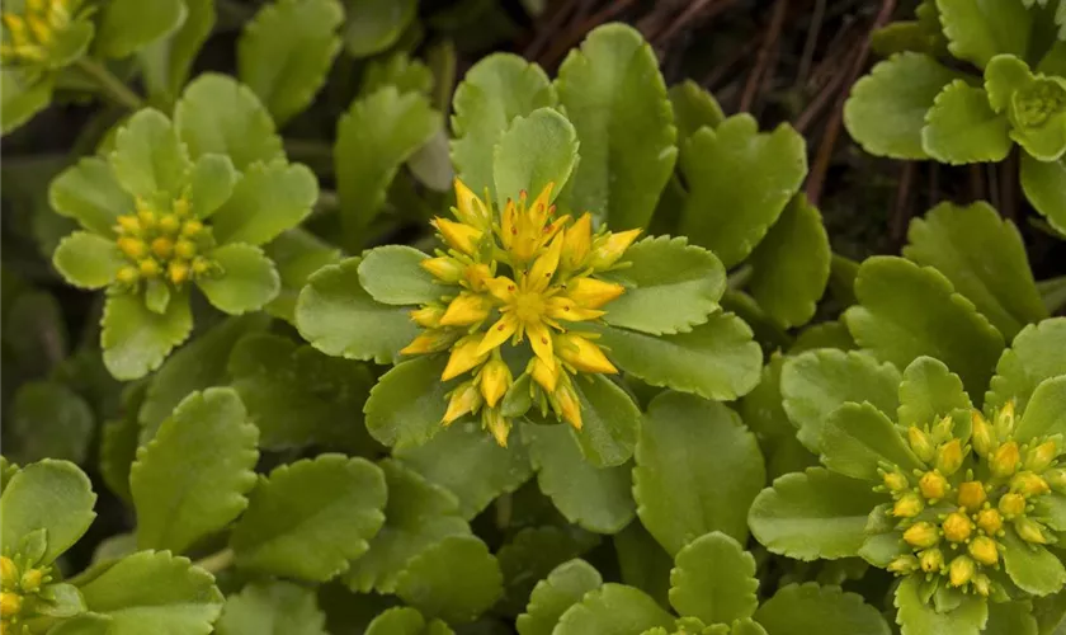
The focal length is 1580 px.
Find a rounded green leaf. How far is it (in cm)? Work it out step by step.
Location: (618, 127)
Edges: (611, 26), (623, 229)
Size in the image = √((623 − 611)² + (229 − 26)²) = 203 px
True size ≈ 3.7 cm
Depth = focal length × true size / size in the image = 1580 × 3.7 / 203 = 28.8 cm
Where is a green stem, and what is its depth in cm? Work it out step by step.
Location: (109, 83)
Edges: (79, 57), (140, 108)
Size in the image = √((140 − 79)² + (108 − 57)²) = 80 px
True size ≈ 1.7 cm
Depth = focal length × true size / size in the image = 1580 × 1.7 / 80 = 33.6 cm
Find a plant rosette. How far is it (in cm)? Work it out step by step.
Location: (174, 226)
Edges: (100, 340), (260, 107)
Size in the image = √((260 − 100)² + (340 − 107)²) = 283 px
True size ≈ 5.3 cm
Depth = focal length × true size / size in the image = 1580 × 5.3 / 283 = 29.6 cm
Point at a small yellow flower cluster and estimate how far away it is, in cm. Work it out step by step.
Location: (518, 302)
Edges: (490, 429), (548, 186)
Size in the image = √((548 − 490)² + (429 − 186)²) = 250 px
True size ≈ 4.0 cm
Depth = focal length × true size / size in the image = 1580 × 4.0 / 250 = 25.3 cm
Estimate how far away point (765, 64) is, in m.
0.330
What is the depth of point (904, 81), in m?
0.293
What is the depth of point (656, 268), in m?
0.267
